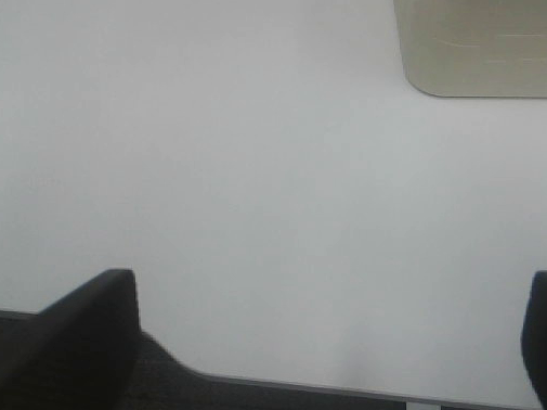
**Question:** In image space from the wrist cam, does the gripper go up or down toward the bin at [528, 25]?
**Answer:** In the picture, up.

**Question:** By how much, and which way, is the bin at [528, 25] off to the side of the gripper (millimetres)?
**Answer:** 130 millimeters to the right to line up with the bin at [528, 25].

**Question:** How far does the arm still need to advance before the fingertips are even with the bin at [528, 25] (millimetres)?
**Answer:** Around 254 millimeters to go.

